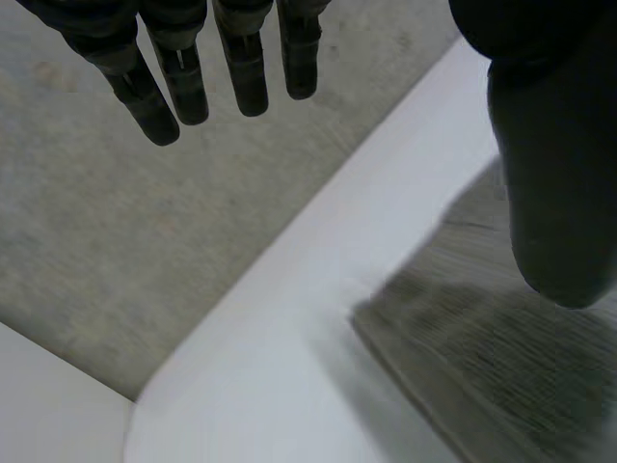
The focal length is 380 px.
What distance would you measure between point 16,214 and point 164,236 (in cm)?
20.2

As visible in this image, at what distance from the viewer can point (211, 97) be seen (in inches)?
23.36

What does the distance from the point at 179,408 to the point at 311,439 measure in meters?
0.269

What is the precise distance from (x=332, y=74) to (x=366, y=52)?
0.077m

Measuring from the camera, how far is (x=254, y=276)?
23.94 inches

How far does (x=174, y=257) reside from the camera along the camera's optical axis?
2.024 feet

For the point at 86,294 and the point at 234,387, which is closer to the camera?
the point at 234,387

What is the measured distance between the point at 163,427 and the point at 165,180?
35.2 cm

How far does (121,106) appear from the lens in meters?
0.557

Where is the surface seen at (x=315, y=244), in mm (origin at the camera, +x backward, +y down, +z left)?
(-514, 13, -8)

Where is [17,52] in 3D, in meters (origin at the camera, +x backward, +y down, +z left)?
(-0.509, -0.247, 0.395)

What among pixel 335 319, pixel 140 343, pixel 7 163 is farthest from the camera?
pixel 140 343

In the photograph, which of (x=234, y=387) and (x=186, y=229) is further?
(x=186, y=229)

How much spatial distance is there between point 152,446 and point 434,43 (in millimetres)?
778

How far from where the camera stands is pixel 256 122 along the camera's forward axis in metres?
0.620

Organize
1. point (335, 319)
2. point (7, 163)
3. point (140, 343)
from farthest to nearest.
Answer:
1. point (140, 343)
2. point (7, 163)
3. point (335, 319)

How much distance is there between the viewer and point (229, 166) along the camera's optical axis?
61.9 centimetres

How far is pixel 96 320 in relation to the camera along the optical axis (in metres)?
0.596

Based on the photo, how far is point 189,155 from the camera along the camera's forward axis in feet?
1.959

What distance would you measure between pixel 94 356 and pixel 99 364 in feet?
0.051

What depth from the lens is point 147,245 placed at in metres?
0.601

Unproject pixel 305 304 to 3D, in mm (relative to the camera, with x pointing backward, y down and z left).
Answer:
(-416, 76, 5)

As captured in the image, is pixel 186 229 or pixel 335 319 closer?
pixel 335 319
